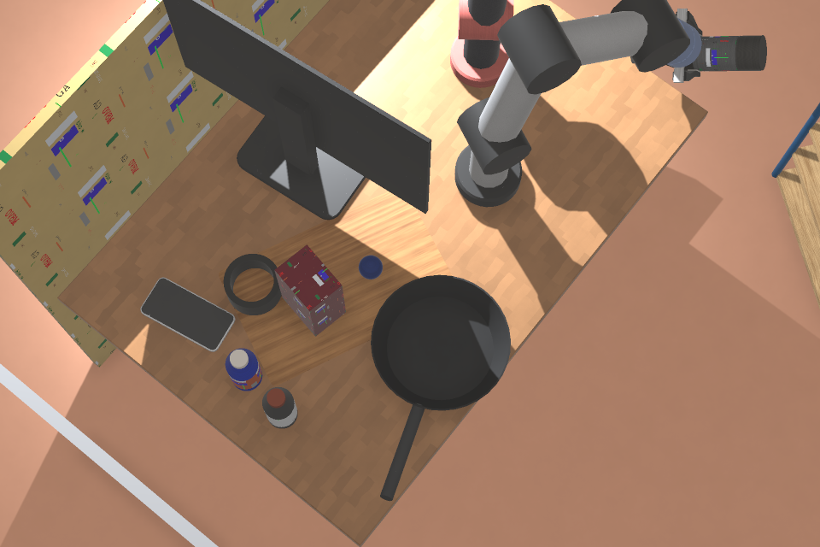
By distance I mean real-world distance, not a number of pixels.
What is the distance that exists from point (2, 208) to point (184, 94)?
1.523 feet

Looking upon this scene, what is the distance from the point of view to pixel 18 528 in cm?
309.2

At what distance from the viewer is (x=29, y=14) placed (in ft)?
11.371

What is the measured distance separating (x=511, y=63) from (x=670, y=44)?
252 millimetres

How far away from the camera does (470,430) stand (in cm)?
316.2

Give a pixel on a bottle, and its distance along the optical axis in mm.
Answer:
(243,369), 2328 mm

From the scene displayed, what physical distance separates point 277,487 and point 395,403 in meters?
0.791

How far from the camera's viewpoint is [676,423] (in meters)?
3.169

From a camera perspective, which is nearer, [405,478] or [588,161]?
[405,478]

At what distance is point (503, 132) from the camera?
228.2 cm

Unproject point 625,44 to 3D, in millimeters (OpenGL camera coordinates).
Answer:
(330, 351, -2154)

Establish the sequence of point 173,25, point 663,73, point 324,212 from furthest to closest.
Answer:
point 663,73 → point 324,212 → point 173,25

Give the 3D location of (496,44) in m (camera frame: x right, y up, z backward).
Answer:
(0.154, 0.407, -2.498)

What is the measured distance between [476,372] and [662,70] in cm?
129.7

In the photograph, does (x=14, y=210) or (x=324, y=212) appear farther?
(x=324, y=212)

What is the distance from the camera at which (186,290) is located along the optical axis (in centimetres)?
247.2

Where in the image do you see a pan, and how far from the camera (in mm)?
[437,351], 2445 mm

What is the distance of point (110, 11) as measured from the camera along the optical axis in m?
3.470

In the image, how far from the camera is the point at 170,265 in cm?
249.4
